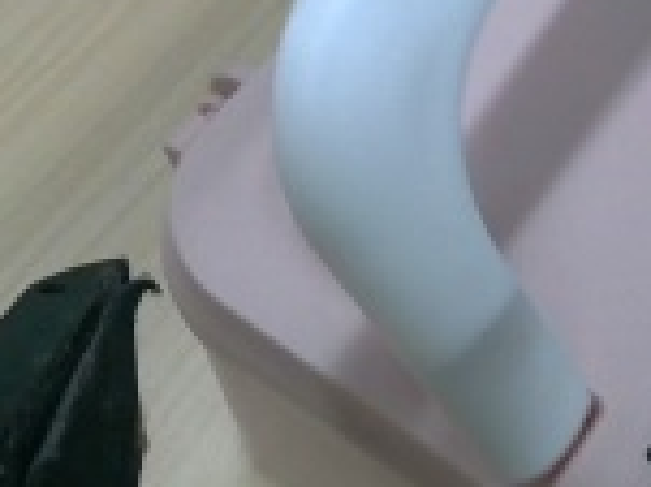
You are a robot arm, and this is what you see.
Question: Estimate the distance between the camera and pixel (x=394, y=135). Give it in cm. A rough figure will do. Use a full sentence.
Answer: The camera is separated from pixel (x=394, y=135) by 10 centimetres.

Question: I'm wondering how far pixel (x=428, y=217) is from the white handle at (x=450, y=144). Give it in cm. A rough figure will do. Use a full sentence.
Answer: The estimated distance from pixel (x=428, y=217) to the white handle at (x=450, y=144) is 1 centimetre.

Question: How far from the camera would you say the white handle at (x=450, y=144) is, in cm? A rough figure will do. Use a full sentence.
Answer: From the look of it, the white handle at (x=450, y=144) is 11 centimetres from the camera.

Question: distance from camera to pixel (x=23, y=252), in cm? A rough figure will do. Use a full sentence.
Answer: In this image, the depth of pixel (x=23, y=252) is roughly 32 centimetres.

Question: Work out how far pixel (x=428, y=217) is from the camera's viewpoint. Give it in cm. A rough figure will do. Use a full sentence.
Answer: Pixel (x=428, y=217) lies at roughly 11 centimetres from the camera.

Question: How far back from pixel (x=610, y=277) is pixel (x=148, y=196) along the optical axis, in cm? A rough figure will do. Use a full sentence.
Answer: Taking pixel (x=610, y=277) as the reference, pixel (x=148, y=196) is farther away by 16 centimetres.

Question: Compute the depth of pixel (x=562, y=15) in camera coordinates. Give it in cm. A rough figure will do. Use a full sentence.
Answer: The z-distance from the camera to pixel (x=562, y=15) is 18 centimetres.

